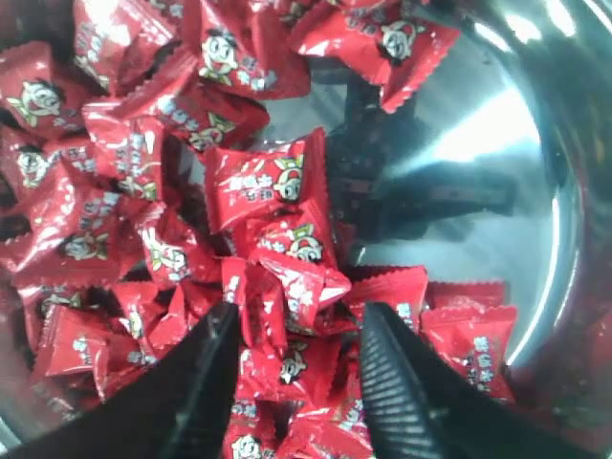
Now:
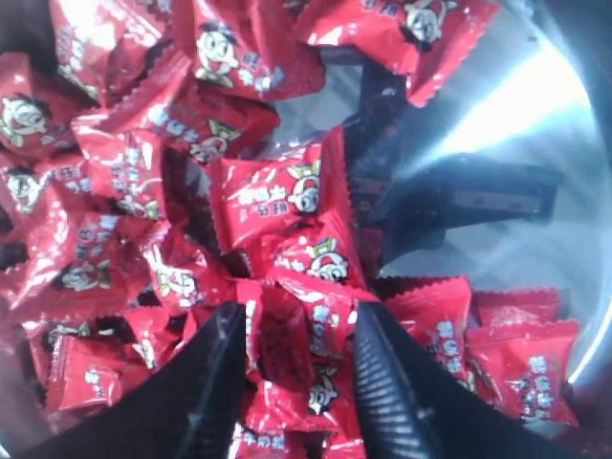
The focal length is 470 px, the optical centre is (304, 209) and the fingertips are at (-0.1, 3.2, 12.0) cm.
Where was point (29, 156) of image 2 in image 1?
[40, 136]
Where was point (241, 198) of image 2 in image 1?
[231, 184]
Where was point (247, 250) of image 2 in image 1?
[233, 232]
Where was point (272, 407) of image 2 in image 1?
[246, 378]
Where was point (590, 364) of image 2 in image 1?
[526, 347]
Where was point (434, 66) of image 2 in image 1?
[404, 79]
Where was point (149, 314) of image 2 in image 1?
[139, 289]
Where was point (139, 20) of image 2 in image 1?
[153, 22]
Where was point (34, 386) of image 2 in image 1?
[24, 353]
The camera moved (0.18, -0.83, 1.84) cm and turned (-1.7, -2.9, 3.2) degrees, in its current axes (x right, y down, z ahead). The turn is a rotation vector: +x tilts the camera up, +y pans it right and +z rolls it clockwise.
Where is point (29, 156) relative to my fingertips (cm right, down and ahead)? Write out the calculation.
Same point in image 1: (40, 136)
Lens distortion: small
Corrected for the turn = (40, 136) rotated by (1.7, 2.9, -3.2) degrees = (65, 138)
Shift in x = 65 - 29 = 36 px
Pixels from centre = 65 - 304 = -239 px
Depth = (focal length * move right - pixels from centre * move ahead) / shift = (470 * 0.18 - (-239) * 1.84) / 36 = (84.6 - (-439.76)) / 36 = 524.36 / 36 = 14.6 cm
Right of the camera = (x - centre x) * depth / focal length = (29 - 304) * 14.6 / 470 = -8.5 cm
Down from the camera = (y - centre y) * depth / focal length = (156 - 209) * 14.6 / 470 = -1.6 cm
From the fingertips = (right, down, depth) - fingertips = (-8.5, -1.6, 14.6) - (-0.1, 3.2, 12.0) = (-8.4, -4.8, 2.6) cm
Would the fingertips close on that exact spot? no
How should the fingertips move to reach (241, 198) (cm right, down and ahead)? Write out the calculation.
Same point in image 1: (231, 184)
Lens distortion: small
Corrected for the turn = (231, 184) rotated by (1.7, 2.9, -3.2) degrees = (253, 174)
Shift in y = 174 - 198 = -24 px
Pixels from centre = 174 - 209 = -35 px
Depth = (focal length * move down - pixels from centre * move ahead) / shift = (470 * (-0.83) - (-35) * 1.84) / (-24) = (-390.1 - (-64.4)) / (-24) = -325.7 / (-24) = 13.6 cm
Right of the camera = (x - centre x) * depth / focal length = (241 - 304) * 13.6 / 470 = -1.8 cm
Down from the camera = (y - centre y) * depth / focal length = (198 - 209) * 13.6 / 470 = -0.3 cm
From the fingertips = (right, down, depth) - fingertips = (-1.8, -0.3, 13.6) - (-0.1, 3.2, 12.0) = (-1.7, -3.5, 1.6) cm
Would the fingertips close on that exact spot? no
